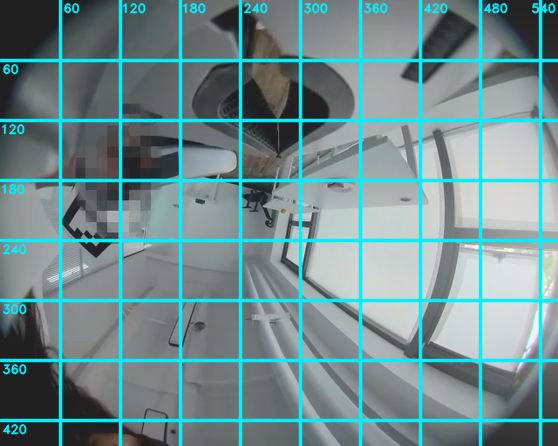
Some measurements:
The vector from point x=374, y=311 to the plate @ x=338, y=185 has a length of 111 centimeters.
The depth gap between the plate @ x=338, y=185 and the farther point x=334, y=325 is 29 centimeters.
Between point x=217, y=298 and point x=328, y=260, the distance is 295 centimeters.
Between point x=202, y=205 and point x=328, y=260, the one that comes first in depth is point x=328, y=260.
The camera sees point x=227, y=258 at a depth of 314 centimeters.
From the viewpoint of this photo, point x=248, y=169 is 234 centimeters away.
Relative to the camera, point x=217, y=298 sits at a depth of 291 centimeters.
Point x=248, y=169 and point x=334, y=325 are 258 centimeters apart.
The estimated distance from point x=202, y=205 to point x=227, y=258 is 145 centimeters.
